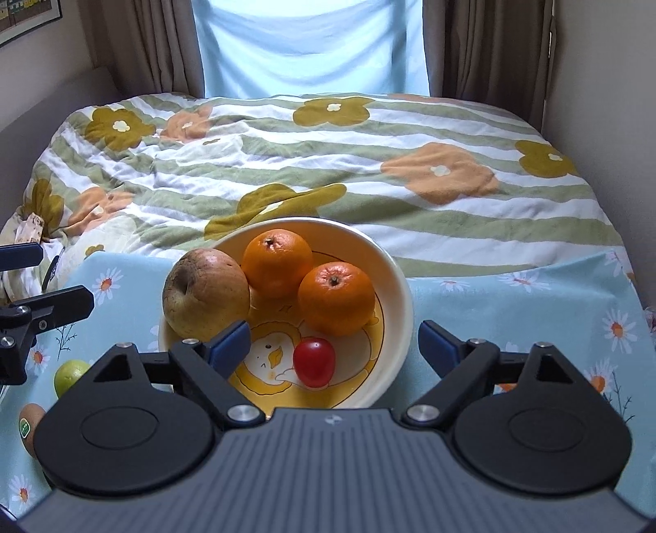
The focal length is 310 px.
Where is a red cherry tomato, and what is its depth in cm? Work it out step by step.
Position in the image: (313, 356)
Endpoints: (293, 362), (335, 362)
Apparent size = 335 - 293 = 42 px
Real size ≈ 2.9 cm
Distance from the camera = focal length × real size / apparent size = 310 × 2.9 / 42 = 21.4 cm
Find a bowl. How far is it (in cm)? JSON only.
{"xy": [370, 356], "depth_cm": 22.0}
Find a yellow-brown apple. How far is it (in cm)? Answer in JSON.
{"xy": [206, 294], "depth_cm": 19.5}
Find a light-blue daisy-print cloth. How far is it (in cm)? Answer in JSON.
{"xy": [581, 306], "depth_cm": 22.9}
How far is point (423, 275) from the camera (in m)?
0.503
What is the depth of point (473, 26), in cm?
89.2
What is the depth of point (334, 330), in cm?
21.7
